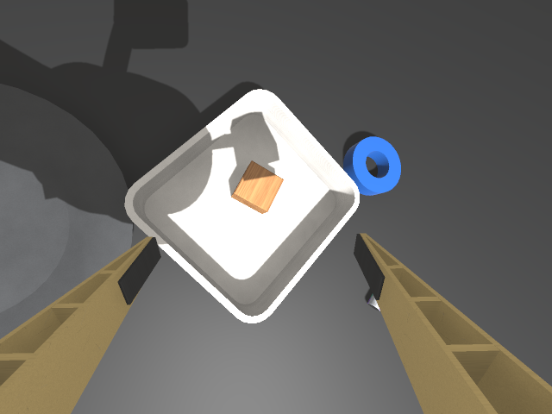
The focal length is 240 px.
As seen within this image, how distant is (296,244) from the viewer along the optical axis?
25.1 cm

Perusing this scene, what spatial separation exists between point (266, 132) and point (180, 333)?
8.31 inches

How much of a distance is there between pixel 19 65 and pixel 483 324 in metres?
0.573

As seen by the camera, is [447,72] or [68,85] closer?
[68,85]

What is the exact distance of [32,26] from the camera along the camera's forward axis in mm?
209

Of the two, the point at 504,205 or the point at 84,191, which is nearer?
the point at 84,191

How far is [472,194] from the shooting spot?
0.340 m

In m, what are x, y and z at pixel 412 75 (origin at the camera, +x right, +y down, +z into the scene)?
(0.190, -0.183, 0.334)

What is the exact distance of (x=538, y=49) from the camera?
43.3cm

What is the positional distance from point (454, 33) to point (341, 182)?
346 mm

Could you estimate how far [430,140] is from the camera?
12.96 inches

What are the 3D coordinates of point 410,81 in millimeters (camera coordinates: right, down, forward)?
(187, -173, 332)

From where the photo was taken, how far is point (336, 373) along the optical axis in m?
0.251

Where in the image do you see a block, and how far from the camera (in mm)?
(257, 188), 221 mm

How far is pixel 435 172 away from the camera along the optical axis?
32.5 centimetres

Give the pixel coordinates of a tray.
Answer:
[231,227]

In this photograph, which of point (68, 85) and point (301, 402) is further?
point (301, 402)

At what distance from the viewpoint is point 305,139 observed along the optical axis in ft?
0.764

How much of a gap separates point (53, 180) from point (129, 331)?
140 mm
